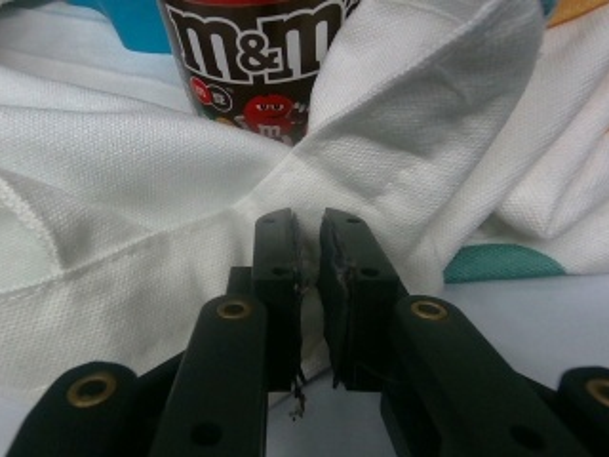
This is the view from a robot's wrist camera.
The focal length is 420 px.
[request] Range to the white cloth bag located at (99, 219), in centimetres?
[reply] I'd say 9.6 centimetres.
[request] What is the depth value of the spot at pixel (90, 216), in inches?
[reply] Somewhere near 3.7 inches.
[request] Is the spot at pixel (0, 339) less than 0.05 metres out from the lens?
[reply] no
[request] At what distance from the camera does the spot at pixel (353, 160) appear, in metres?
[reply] The depth is 0.100 metres.
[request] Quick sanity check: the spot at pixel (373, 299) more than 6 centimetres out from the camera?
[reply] yes
